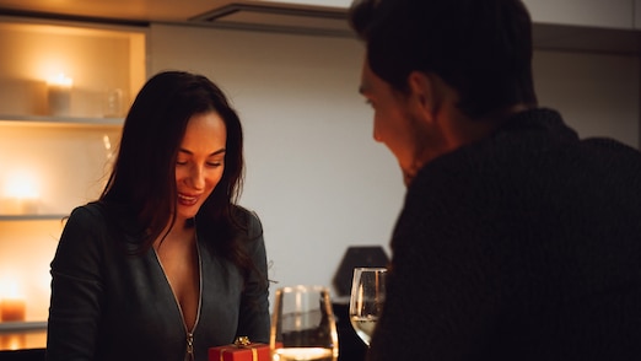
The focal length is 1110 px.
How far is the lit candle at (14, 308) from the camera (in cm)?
385.5
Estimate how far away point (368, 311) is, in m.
1.722
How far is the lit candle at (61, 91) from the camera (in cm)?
386.1
